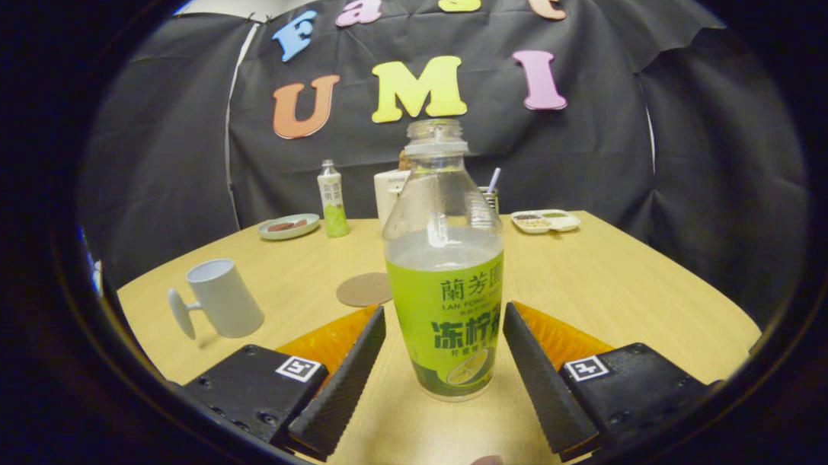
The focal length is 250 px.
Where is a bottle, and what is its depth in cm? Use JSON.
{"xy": [442, 231], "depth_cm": 11.2}
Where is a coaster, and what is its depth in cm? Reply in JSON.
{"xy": [364, 291], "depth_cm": 31.6}
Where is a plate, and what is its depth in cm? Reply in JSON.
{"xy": [273, 235], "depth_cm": 54.4}
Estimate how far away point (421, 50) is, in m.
0.693
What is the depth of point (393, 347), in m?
0.202
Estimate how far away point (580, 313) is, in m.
0.233
